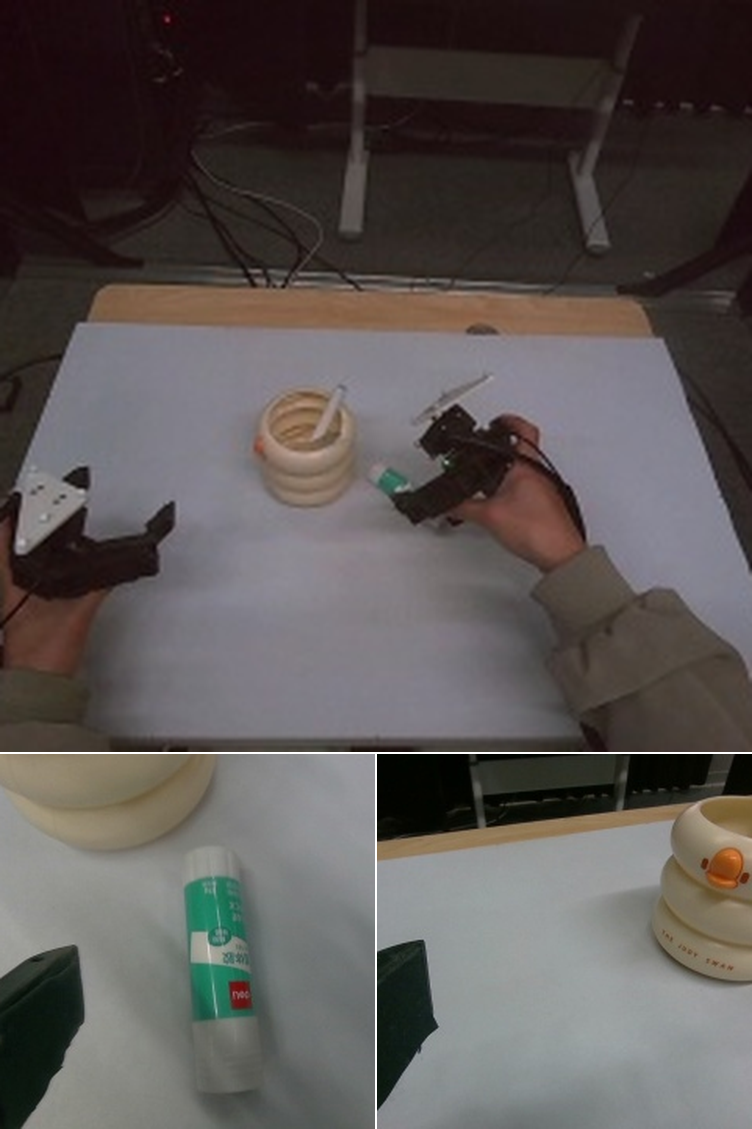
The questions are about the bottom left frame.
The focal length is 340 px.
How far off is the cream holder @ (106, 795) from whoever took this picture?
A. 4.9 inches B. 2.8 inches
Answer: A
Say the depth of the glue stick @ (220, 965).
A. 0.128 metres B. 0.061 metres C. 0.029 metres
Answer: A
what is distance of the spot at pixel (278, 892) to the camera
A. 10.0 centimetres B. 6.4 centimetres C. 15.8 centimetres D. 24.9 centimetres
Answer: C
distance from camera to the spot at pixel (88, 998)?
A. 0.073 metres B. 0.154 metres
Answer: B
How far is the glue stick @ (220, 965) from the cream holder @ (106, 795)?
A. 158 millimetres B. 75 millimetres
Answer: B
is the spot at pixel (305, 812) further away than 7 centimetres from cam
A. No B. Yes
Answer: B
